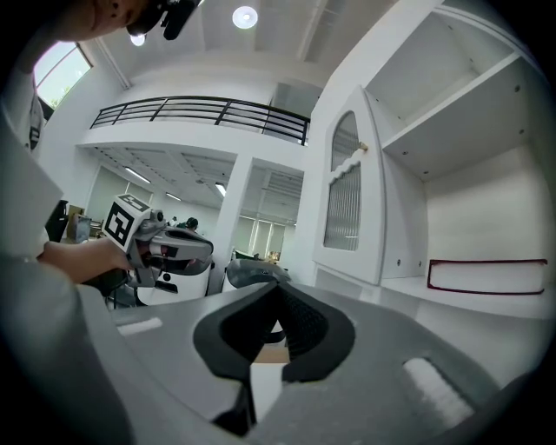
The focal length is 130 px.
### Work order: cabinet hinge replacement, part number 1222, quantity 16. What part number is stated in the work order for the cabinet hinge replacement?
1222

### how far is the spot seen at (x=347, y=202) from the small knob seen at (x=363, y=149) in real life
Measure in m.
0.15

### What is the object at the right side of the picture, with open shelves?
A cabinet

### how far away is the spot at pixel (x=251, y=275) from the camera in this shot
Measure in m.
0.81

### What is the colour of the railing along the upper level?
Black

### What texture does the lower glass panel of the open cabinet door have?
Vertical ribbing

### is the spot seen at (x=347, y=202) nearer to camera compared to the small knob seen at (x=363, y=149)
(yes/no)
no

